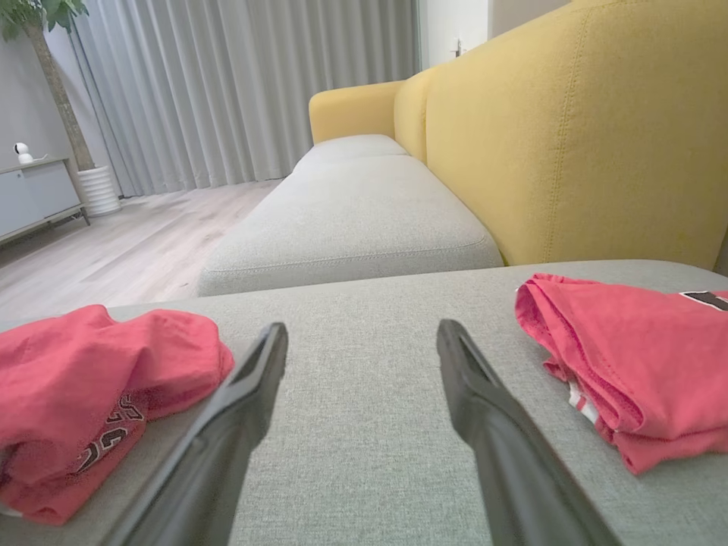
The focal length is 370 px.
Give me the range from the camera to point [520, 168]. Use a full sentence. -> Point [520, 168] sits 62.4 centimeters from the camera.
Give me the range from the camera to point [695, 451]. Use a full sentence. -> Point [695, 451] sits 18.0 centimeters from the camera.
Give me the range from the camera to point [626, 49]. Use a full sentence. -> Point [626, 49] sits 48.2 centimeters from the camera.
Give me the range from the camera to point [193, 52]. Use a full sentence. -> Point [193, 52] sits 329.5 centimeters from the camera.
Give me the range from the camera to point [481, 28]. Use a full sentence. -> Point [481, 28] sits 174.1 centimeters from the camera.
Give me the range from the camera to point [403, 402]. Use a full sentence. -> Point [403, 402] sits 24.1 centimeters from the camera.
